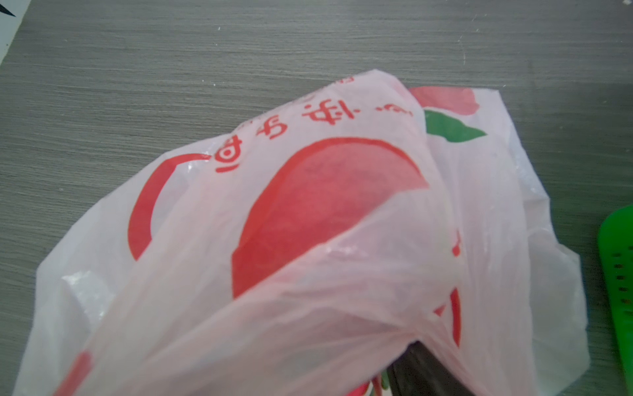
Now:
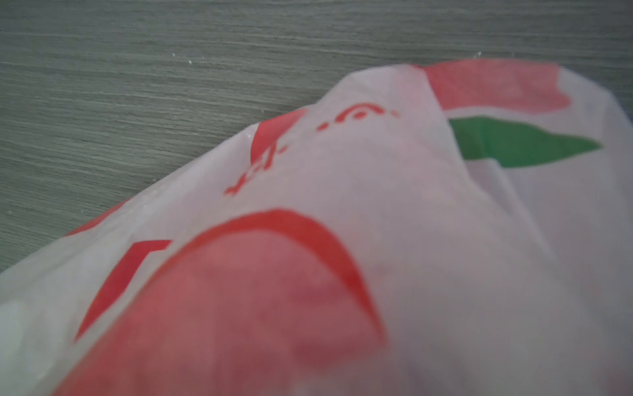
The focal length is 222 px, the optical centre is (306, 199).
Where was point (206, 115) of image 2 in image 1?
[225, 115]
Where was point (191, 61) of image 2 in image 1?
[215, 84]
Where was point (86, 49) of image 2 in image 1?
[137, 78]
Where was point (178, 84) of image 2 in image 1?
[205, 98]
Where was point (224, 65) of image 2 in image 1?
[237, 86]
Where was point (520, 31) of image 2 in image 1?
[407, 68]
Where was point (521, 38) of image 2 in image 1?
[407, 71]
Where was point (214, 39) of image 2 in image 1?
[231, 72]
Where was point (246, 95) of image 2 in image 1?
[252, 103]
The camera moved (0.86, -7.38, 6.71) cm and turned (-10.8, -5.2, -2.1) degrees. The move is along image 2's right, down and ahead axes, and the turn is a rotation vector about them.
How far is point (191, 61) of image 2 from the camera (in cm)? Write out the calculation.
Match in image 1: (215, 84)
Lens distortion: small, but non-square pixels can throw off triangulation
Depth by eye: about 15.9 cm
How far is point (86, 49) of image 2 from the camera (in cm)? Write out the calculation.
Match in image 1: (137, 78)
Lens distortion: small, but non-square pixels can throw off triangulation
Depth by eye: about 17.7 cm
